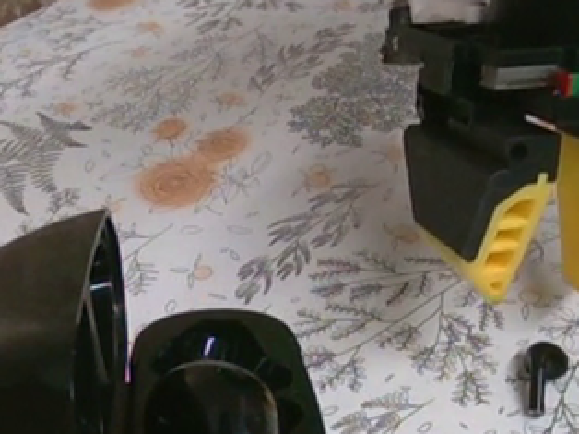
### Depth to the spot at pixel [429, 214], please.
approximately 29.8 cm

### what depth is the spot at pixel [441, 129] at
approximately 29.5 cm

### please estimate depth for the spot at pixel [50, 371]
approximately 6.2 cm

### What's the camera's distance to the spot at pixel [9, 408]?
approximately 6.2 cm

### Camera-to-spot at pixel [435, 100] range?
approximately 29.8 cm

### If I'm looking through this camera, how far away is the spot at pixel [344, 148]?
approximately 46.0 cm

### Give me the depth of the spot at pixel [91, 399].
approximately 6.9 cm

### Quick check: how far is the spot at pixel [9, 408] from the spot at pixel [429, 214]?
approximately 24.8 cm

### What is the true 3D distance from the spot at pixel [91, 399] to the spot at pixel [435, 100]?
approximately 24.6 cm

